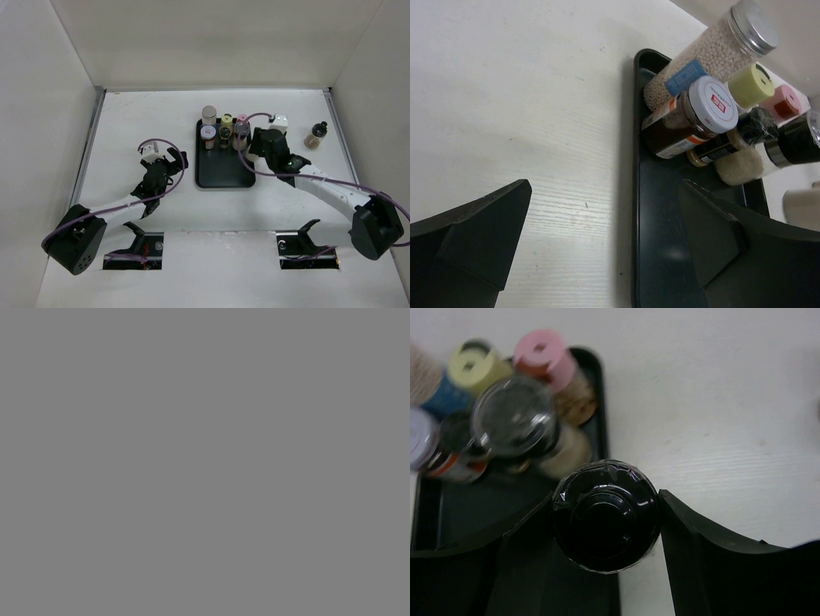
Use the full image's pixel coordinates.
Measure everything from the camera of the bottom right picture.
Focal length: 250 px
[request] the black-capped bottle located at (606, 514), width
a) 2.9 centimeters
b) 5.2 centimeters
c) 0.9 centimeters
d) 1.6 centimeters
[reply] b
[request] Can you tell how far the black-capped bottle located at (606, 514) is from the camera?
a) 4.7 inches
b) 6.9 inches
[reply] a
